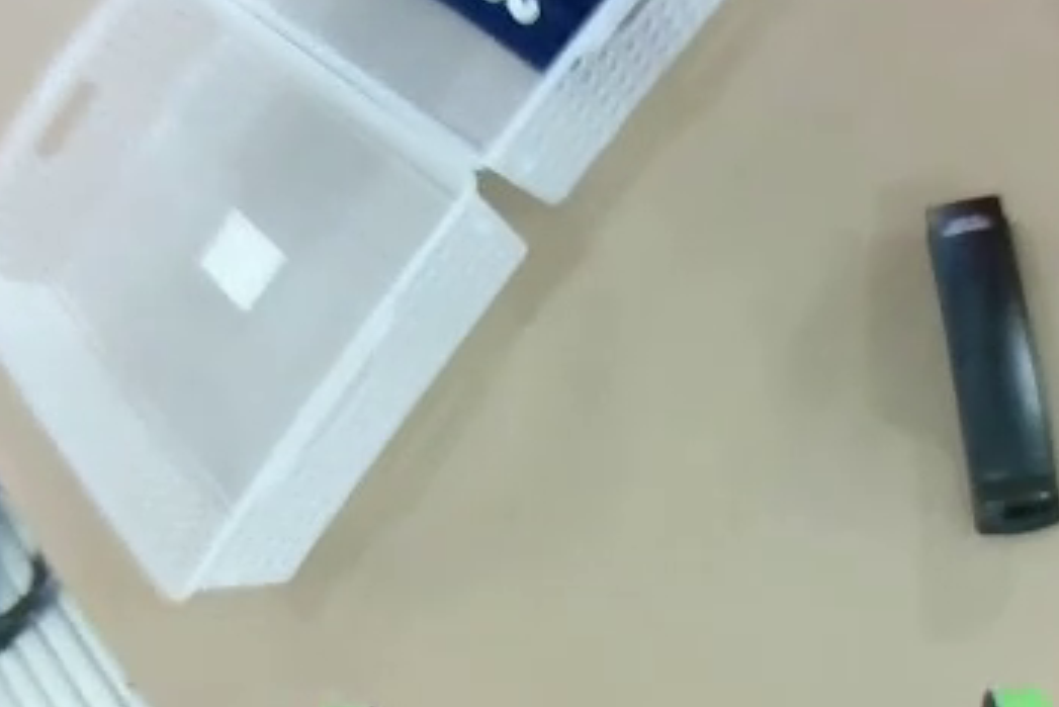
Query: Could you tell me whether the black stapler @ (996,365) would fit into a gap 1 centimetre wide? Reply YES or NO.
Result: NO
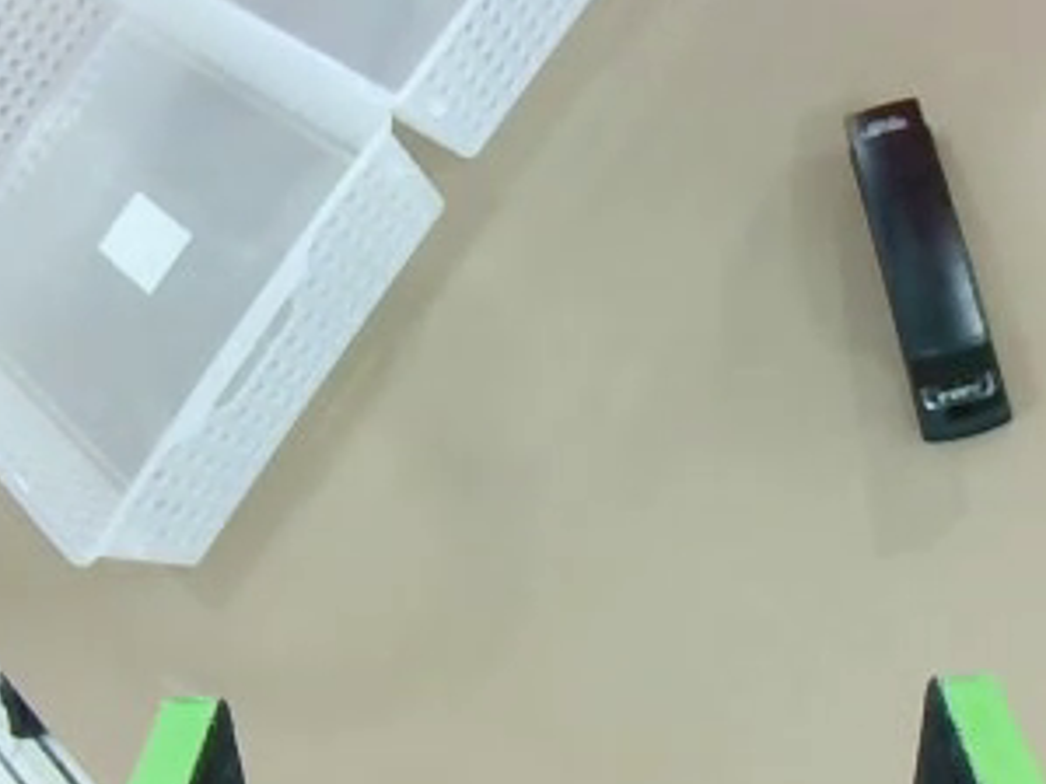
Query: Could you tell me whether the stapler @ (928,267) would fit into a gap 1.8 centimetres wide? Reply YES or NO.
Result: NO
